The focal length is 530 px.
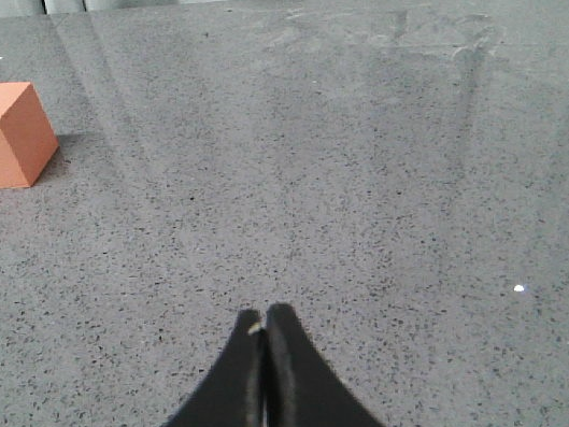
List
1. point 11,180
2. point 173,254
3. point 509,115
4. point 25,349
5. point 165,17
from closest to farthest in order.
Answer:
point 25,349, point 173,254, point 11,180, point 509,115, point 165,17

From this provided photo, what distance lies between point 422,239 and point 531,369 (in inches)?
3.92

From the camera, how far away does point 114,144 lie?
1.480 ft

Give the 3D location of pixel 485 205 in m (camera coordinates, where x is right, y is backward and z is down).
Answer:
(0.133, -0.359, -0.005)

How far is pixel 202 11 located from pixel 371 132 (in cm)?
35.3

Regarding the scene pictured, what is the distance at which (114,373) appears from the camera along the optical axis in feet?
0.917

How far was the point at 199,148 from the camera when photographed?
436 mm

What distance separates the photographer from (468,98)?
465 millimetres

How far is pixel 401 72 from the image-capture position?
511 mm

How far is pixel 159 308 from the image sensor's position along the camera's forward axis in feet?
1.020

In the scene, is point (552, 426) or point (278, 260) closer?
point (552, 426)

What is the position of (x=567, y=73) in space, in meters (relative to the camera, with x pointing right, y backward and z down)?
(0.251, -0.483, -0.125)

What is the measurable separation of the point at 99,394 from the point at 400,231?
0.202m

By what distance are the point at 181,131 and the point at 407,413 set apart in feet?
0.988

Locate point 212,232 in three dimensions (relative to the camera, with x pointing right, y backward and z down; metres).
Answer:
(-0.049, -0.357, 0.013)

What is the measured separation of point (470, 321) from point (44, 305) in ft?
0.807

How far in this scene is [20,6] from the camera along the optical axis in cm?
70.5

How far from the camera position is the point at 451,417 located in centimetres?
25.1

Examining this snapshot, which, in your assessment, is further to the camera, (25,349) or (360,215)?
(360,215)

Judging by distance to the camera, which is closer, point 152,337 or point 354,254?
point 152,337

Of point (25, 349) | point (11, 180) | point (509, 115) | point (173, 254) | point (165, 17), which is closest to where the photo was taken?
point (25, 349)

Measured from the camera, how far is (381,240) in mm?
341

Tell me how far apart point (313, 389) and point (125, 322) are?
24.7cm
